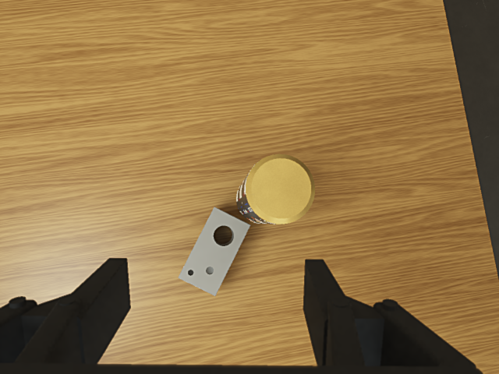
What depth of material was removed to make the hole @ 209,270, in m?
about 0.005 meters

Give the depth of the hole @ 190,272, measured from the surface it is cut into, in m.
about 0.008 meters

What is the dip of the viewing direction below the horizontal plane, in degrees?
about 83 deg

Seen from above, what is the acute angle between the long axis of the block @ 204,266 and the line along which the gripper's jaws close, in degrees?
about 64 deg

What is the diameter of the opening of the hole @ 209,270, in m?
about 0.007 meters

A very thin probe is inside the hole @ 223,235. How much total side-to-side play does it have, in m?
about 0.020 meters

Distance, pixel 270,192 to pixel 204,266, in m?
about 0.126 meters

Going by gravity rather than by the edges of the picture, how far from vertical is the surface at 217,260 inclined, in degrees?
about 90 deg

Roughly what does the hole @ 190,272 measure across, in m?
about 0.006 meters

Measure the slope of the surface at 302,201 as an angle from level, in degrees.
about 0 deg

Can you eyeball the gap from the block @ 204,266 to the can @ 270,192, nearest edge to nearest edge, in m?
about 0.005 meters

